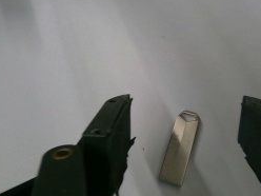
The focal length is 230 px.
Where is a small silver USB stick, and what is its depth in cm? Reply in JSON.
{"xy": [180, 147], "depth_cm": 12.0}
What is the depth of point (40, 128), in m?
0.135
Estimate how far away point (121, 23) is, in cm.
16.1
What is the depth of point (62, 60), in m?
0.153
